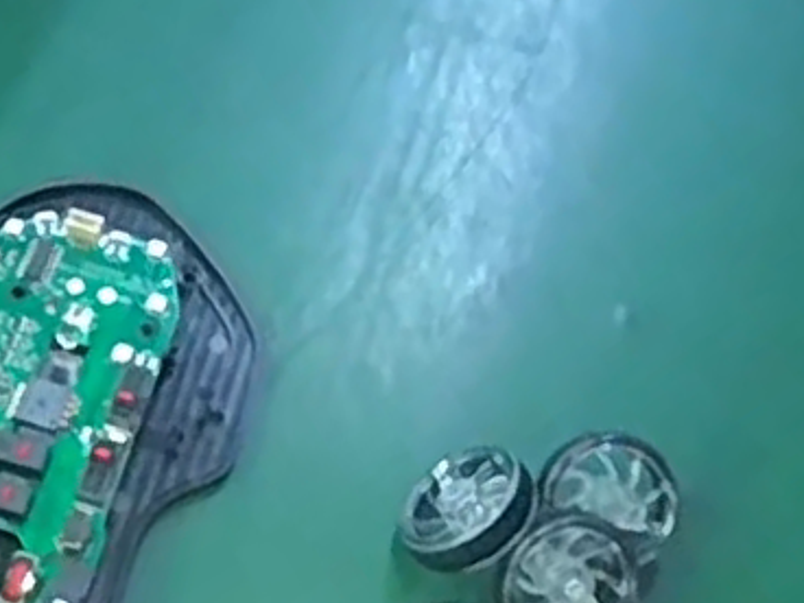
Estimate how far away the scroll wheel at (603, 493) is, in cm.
24.7
